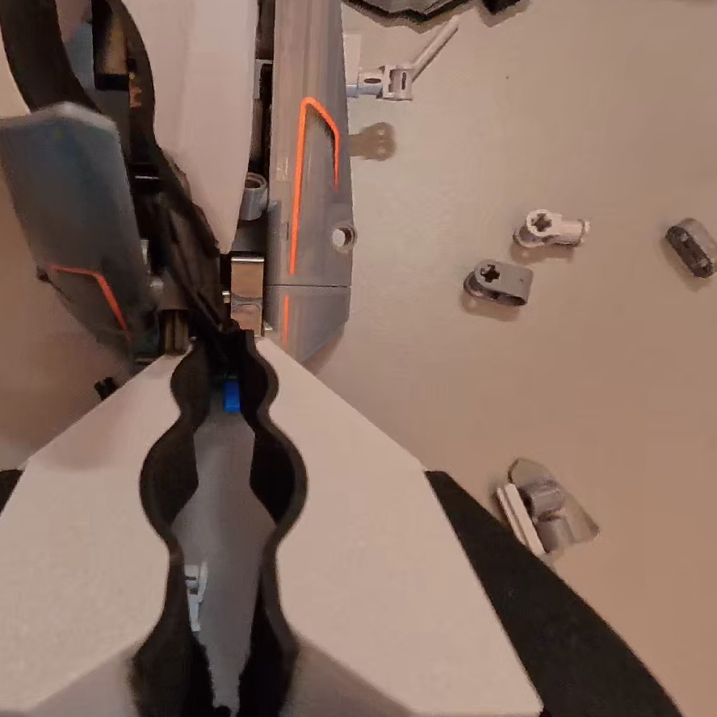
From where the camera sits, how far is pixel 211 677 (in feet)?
0.482

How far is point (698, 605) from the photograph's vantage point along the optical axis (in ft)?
0.557

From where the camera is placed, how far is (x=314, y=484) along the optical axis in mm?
92

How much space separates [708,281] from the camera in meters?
0.192

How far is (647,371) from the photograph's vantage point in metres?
0.183

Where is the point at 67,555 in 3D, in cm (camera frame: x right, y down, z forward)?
(-3.6, 2.4, 7.2)

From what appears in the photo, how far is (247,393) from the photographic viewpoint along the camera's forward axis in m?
0.125

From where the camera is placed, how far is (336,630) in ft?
0.231

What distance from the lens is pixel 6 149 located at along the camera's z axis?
77 mm

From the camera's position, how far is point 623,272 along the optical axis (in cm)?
18.9
